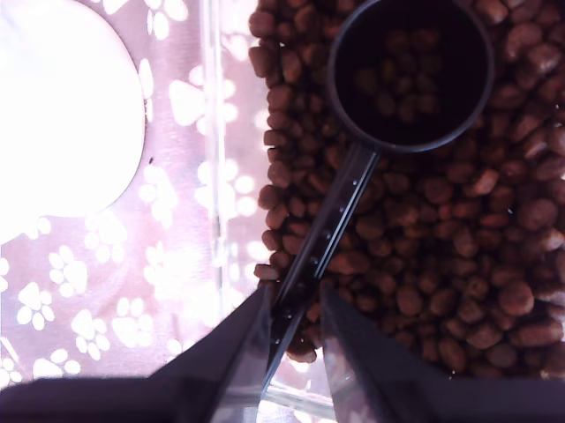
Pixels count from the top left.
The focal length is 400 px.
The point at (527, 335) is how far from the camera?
The camera is 4.5 in from the point at (527, 335).

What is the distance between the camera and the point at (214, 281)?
It's about 8.4 in away.

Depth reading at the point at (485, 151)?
4.8 in.

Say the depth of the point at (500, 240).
Somewhere near 4.9 in.

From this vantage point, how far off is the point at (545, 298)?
About 4.5 in.

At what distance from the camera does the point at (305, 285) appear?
Its depth is about 4.9 in.

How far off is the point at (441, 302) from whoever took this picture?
Its depth is about 5.1 in.

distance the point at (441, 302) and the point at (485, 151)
It's about 2.0 in.

